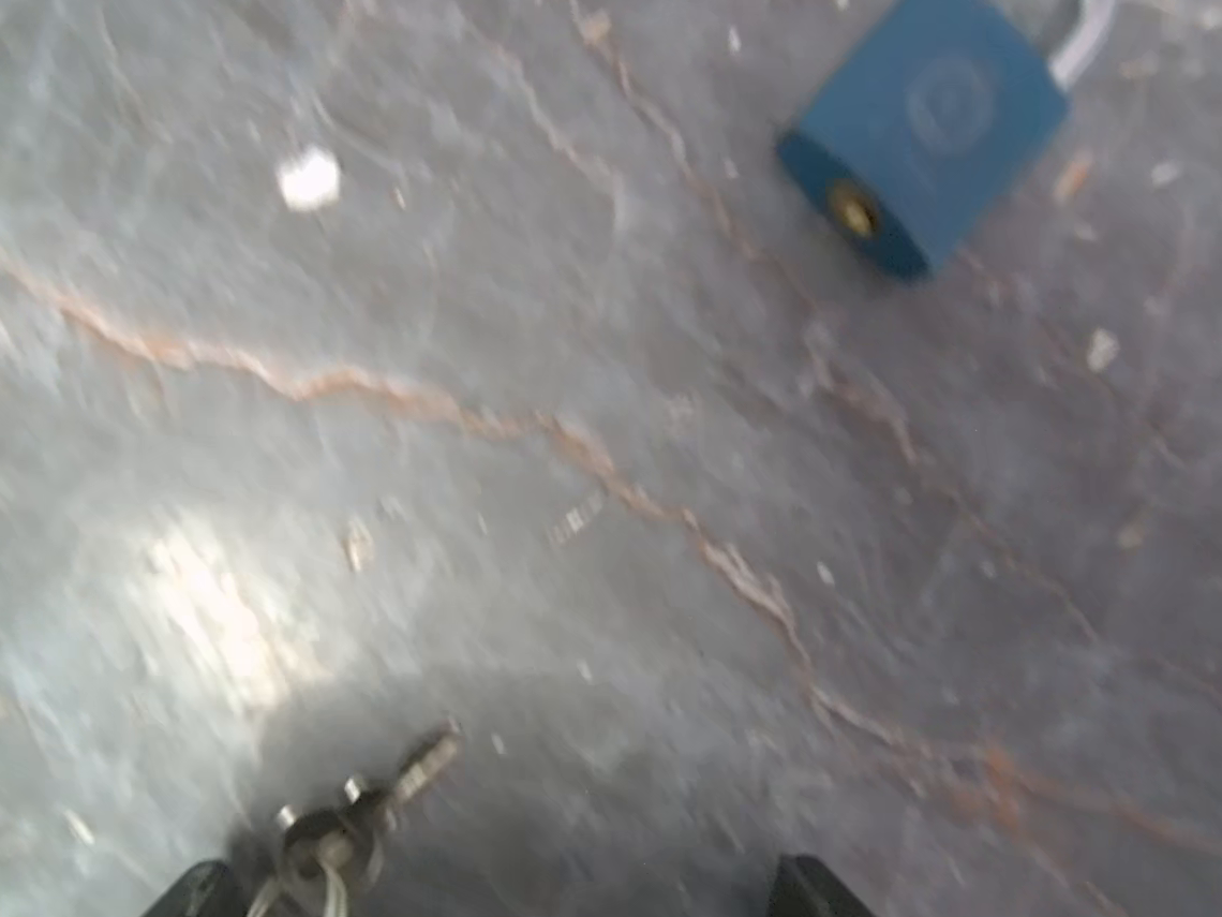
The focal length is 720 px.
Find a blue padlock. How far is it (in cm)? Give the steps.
Location: (936, 112)
Opposite edges: (890, 10), (1044, 144)
Size in pixels = √((1044 − 890)² + (144 − 10)²) = 204 px
True size ≈ 2.4 cm
Depth = focal length × true size ÷ size in pixels = 720 × 2.4 ÷ 204 = 8.5 cm
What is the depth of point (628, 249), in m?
0.10
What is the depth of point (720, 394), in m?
0.10
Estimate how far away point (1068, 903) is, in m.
0.10
